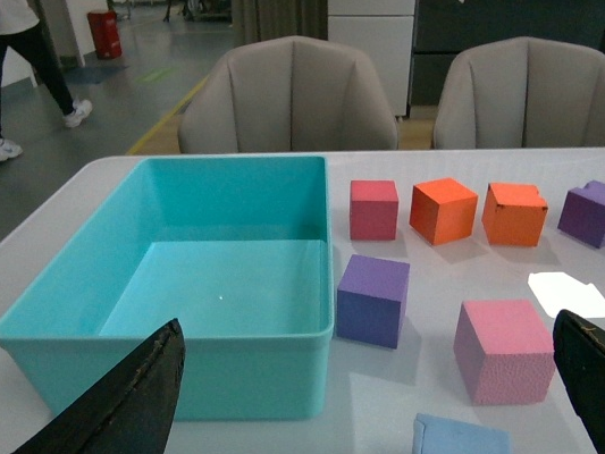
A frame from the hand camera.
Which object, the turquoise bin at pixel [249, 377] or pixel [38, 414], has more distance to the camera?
I think pixel [38, 414].
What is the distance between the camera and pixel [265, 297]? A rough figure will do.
The depth is 50 centimeters.
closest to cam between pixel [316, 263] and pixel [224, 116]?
Looks like pixel [316, 263].
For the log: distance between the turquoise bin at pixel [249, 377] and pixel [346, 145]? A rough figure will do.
About 76 centimeters.
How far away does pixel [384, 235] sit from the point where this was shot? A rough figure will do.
About 58 centimeters from the camera.
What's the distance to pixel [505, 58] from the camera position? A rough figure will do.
Looks like 100 centimeters.
